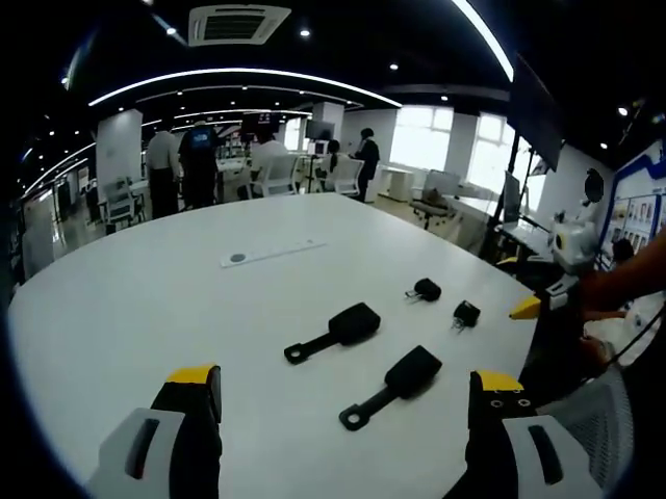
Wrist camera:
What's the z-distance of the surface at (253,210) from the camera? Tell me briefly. The depth at the surface at (253,210) is 0.837 meters.
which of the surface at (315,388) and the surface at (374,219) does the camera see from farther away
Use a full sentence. Comparing how far the surface at (315,388) and the surface at (374,219) are from the camera, the farther is the surface at (374,219).
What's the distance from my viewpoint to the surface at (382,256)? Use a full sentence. Measured from the camera, the surface at (382,256) is 0.600 meters away.
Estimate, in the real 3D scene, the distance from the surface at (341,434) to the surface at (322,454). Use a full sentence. Between the surface at (341,434) and the surface at (322,454), the distance is 0.036 meters.
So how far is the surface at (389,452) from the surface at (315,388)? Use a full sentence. The Euclidean distance from the surface at (389,452) to the surface at (315,388) measures 0.126 meters.
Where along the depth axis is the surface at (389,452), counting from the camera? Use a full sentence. The image puts the surface at (389,452) at a depth of 0.181 meters.
